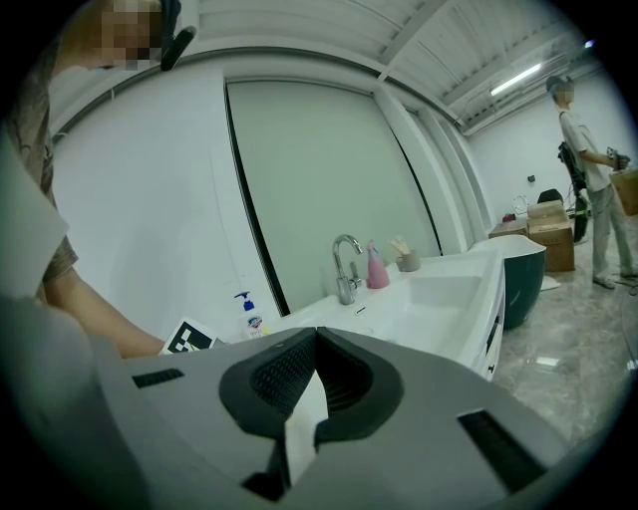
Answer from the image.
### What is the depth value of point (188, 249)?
44.4 cm.

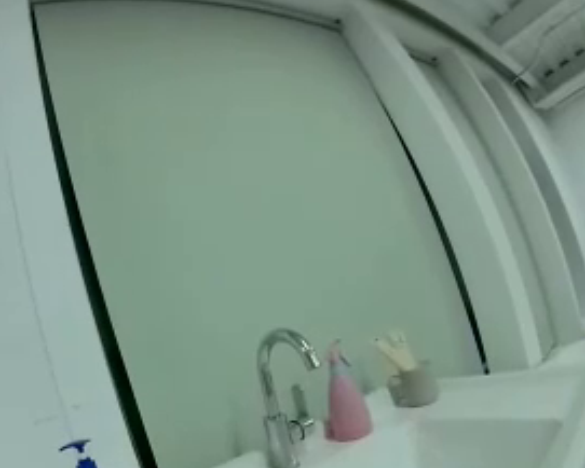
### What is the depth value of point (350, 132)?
153.5 cm.

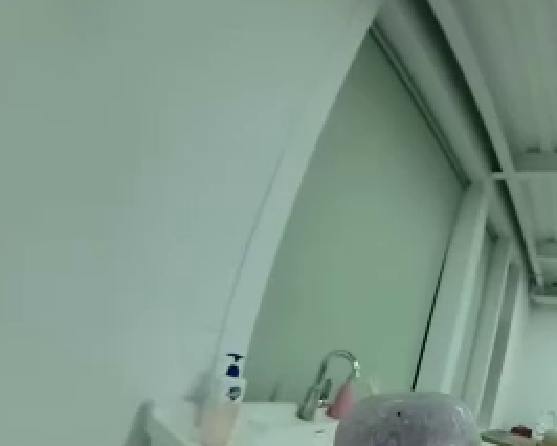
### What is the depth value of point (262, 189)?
97.1 cm.

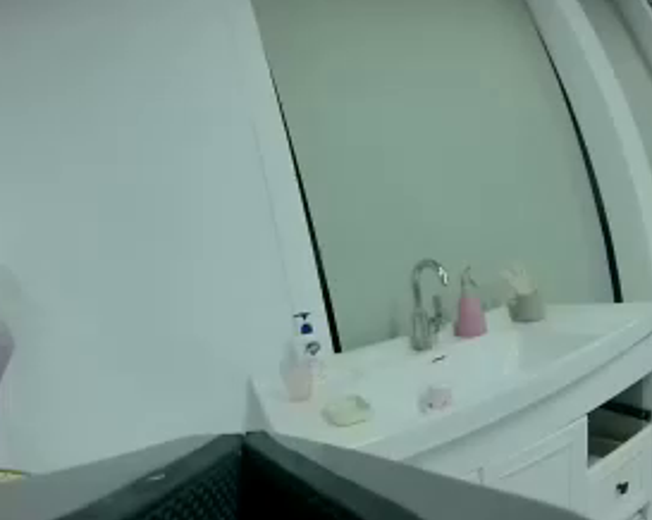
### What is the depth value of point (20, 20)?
91.0 cm.

